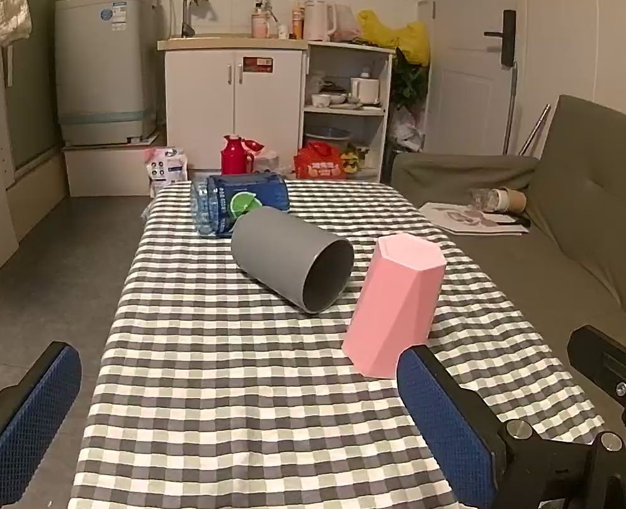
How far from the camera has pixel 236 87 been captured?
70.96 inches

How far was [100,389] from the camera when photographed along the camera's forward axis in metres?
0.234

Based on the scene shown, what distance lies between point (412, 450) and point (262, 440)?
0.324 ft

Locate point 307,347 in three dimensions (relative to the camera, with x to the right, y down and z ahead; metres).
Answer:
(-0.003, 0.075, 0.309)

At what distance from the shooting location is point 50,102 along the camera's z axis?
1532 millimetres

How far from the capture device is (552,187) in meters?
1.092

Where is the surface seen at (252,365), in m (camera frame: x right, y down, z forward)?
(-0.044, 0.084, 0.283)

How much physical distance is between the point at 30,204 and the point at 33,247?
260 mm

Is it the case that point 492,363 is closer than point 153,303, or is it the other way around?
point 492,363

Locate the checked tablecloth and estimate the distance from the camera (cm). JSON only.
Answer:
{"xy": [252, 423], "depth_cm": 23.5}

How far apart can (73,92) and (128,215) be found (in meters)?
0.721

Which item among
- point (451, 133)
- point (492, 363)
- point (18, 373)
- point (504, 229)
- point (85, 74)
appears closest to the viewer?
point (492, 363)

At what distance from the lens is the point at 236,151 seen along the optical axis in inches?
63.02

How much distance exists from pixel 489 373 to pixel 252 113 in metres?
1.836

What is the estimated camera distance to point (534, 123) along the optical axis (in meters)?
1.299

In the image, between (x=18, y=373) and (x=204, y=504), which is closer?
(x=204, y=504)

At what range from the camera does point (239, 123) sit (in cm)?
188.8

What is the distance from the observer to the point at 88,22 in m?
1.375
